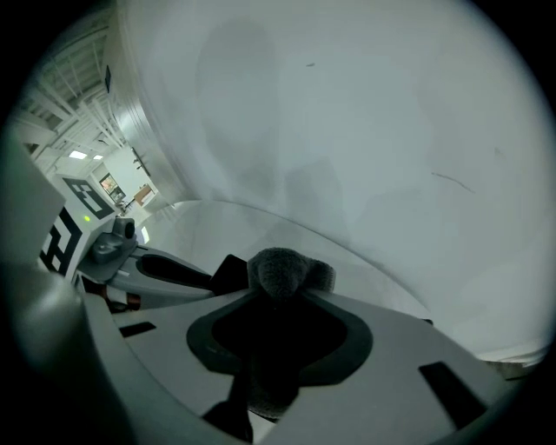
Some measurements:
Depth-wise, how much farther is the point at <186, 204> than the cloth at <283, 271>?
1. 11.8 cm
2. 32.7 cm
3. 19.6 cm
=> 2
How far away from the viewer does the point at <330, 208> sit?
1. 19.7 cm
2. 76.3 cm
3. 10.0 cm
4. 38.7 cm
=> 1
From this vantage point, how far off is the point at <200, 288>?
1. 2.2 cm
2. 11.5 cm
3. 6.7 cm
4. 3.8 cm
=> 2
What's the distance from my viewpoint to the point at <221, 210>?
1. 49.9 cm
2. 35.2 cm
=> 2
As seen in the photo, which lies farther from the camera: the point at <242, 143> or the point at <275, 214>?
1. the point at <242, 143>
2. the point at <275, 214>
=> 2
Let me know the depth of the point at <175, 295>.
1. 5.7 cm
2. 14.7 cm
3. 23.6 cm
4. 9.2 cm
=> 4
